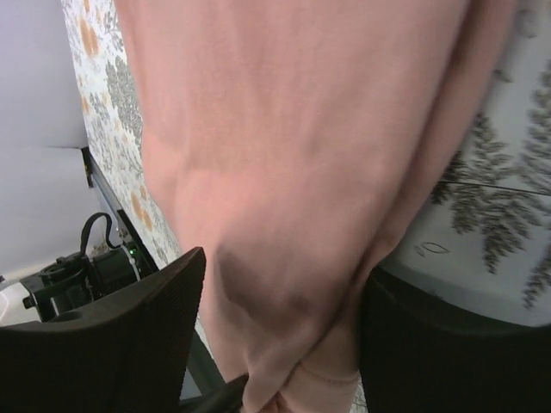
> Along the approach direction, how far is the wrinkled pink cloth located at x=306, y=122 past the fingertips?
12 mm.
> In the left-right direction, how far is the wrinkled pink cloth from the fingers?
Right 12 mm.
